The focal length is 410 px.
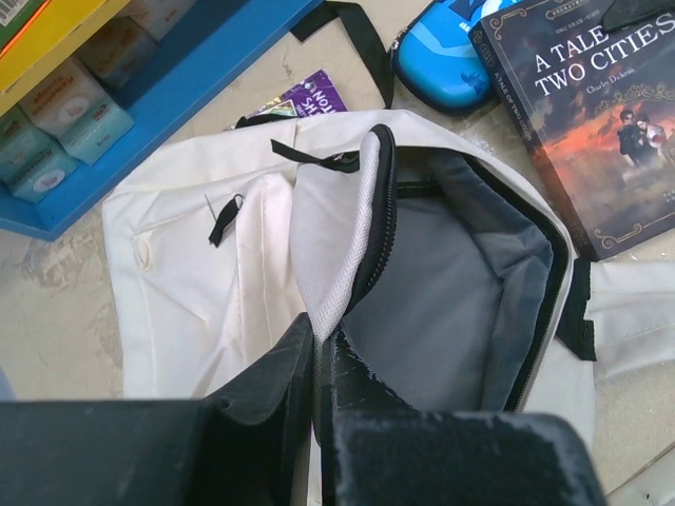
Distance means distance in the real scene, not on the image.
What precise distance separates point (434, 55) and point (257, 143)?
0.561ft

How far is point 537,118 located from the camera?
0.316 meters

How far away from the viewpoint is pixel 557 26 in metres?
0.318

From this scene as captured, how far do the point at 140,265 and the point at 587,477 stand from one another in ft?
1.170

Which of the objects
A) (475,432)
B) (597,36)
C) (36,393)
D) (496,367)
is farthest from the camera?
(36,393)

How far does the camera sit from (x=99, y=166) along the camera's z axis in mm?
442

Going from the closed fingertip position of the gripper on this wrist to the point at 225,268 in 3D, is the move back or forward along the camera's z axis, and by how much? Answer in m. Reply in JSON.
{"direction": "forward", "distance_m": 0.147}

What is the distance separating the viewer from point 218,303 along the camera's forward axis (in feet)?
0.958

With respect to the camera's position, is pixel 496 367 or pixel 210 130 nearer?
pixel 496 367

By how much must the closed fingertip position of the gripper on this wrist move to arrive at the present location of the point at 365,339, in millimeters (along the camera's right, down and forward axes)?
(24, 38, 160)

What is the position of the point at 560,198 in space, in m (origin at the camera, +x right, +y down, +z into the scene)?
(0.168, -0.045, 0.316)

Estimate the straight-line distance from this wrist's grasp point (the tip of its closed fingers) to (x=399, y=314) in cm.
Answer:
17.0

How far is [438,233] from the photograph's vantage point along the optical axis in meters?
0.319

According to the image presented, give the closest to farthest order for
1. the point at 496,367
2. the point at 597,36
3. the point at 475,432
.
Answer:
the point at 475,432, the point at 496,367, the point at 597,36

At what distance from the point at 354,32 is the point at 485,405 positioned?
370mm

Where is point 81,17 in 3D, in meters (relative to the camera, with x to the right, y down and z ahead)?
(-0.200, -0.182, 0.310)

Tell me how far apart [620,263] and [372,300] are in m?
0.187

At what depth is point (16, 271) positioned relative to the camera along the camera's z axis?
0.451 m

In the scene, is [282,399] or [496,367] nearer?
[282,399]

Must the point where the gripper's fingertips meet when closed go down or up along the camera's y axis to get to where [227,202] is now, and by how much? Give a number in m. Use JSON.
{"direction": "up", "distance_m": 0.065}

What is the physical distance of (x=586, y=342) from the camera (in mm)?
271

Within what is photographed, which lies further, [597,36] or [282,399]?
[597,36]

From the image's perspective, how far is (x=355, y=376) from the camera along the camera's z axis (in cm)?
8.9

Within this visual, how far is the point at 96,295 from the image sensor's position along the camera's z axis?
0.423 meters

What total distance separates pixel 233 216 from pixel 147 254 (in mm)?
92

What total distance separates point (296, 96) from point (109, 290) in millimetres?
274

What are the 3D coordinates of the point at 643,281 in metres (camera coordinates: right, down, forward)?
(0.216, 0.018, 0.293)
